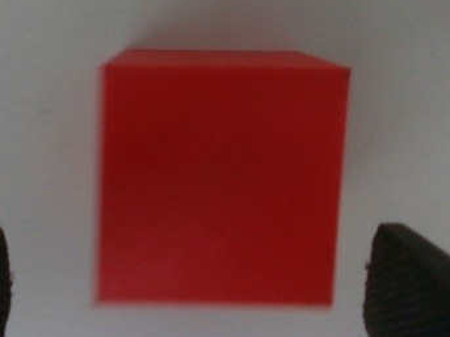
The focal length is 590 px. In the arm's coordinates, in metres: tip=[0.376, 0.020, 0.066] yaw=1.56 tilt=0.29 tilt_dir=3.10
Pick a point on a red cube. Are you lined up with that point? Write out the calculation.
Red cube: at (223, 119)
Spot straight below the gripper: (185, 269)
Offset right in the picture ≈ 0.008 m
Offset up in the picture ≈ 0.030 m
Picture right, in the arm's axes = (cos(yaw), sin(yaw)) = (cos(1.56), sin(1.56)) = (0.011, 1.000)
Picture up, in the arm's axes = (-sin(yaw), cos(yaw)) = (-1.000, 0.011)
Move = offset right × picture right + offset up × picture up = 0.008 × (0.011, 1.000) + 0.030 × (-1.000, 0.011) = (-0.030, 0.008) m
Goal = tip + move = (0.376, 0.020) + (-0.030, 0.008) = (0.346, 0.028) m
Distance to move = √((-0.030)² + 0.008²) = 0.031 m
Lined up (within 0.02 m)? 0.031 ≥ 0.02, so no
